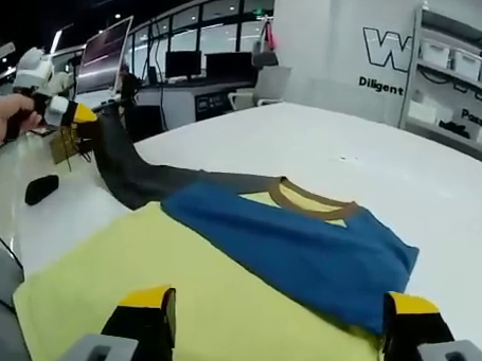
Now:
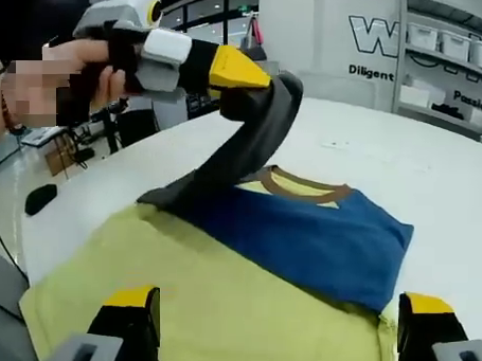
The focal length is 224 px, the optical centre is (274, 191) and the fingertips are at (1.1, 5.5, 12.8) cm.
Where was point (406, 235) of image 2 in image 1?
[411, 258]
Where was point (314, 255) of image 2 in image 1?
[320, 273]
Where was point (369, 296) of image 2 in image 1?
[373, 320]
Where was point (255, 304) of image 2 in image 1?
[259, 319]
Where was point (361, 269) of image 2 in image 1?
[366, 291]
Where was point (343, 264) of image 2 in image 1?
[349, 284]
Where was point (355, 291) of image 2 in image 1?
[360, 314]
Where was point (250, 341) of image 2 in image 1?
[253, 356]
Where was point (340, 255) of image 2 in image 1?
[346, 275]
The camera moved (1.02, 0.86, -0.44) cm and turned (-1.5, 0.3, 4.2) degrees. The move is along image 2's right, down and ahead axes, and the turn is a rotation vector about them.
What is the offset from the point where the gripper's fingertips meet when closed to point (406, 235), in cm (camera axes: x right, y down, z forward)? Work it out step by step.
Same point in image 1: (411, 258)
Lens distortion: too large to triangulate
Estimated depth ≈ 23.3 cm
Right of the camera ≈ 15.8 cm
Down from the camera ≈ 5.3 cm
Offset = (right, down, depth) - fingertips = (15.8, 5.3, 23.3) - (1.1, 5.5, 12.8) = (14.7, -0.2, 10.5) cm
Between the fingers? no
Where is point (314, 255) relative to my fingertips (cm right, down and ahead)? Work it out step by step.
Same point in image 1: (320, 273)
Lens distortion: too large to triangulate
Estimated depth ≈ 21.4 cm
Right of the camera ≈ 4.0 cm
Down from the camera ≈ 6.4 cm
Offset = (right, down, depth) - fingertips = (4.0, 6.4, 21.4) - (1.1, 5.5, 12.8) = (2.9, 0.9, 8.6) cm
Between the fingers? no
